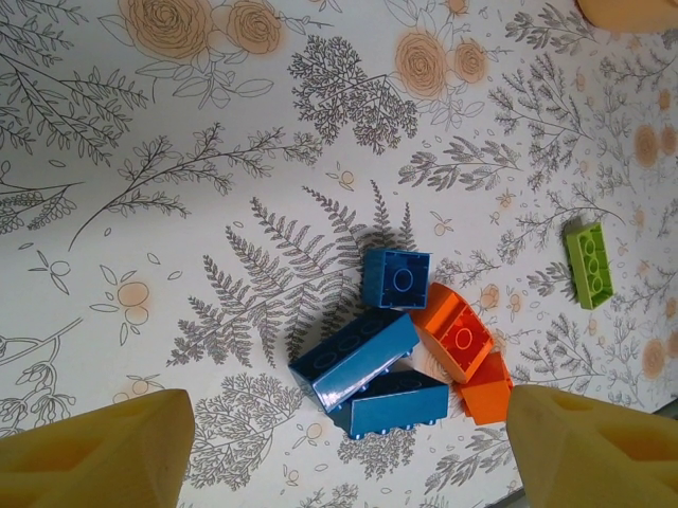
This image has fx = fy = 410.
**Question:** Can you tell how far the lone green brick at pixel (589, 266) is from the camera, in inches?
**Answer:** The distance from the camera to the lone green brick at pixel (589, 266) is 12.7 in.

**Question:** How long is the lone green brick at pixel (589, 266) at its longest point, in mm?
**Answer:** The estimated length of the lone green brick at pixel (589, 266) is 67 mm.

